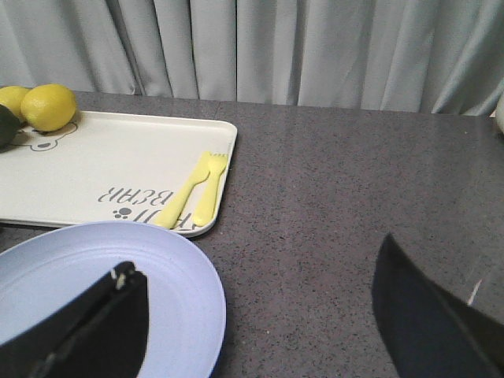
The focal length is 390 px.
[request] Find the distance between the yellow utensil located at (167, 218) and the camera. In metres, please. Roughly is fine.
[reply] 0.43 meters
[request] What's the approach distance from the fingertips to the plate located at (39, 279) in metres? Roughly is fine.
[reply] 0.20 meters
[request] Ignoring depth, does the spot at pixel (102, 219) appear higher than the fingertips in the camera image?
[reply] yes
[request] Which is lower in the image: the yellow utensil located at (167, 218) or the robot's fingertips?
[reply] the robot's fingertips
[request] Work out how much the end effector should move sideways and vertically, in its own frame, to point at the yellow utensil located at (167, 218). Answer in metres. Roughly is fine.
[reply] left by 0.10 meters, down by 0.12 meters
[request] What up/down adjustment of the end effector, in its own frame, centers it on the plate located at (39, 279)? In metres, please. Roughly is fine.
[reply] down by 0.14 meters
